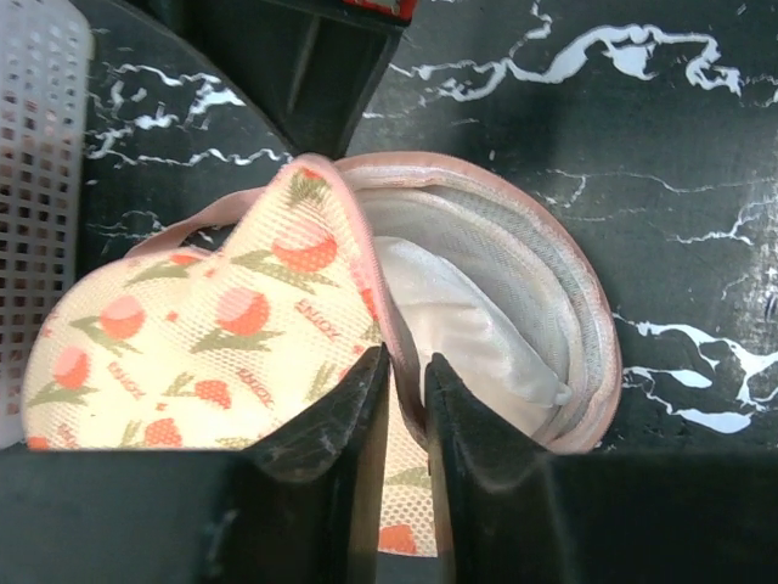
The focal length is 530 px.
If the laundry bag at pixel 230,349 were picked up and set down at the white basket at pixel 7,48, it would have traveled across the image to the left.
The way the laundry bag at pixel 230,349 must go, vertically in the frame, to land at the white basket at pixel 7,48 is up.
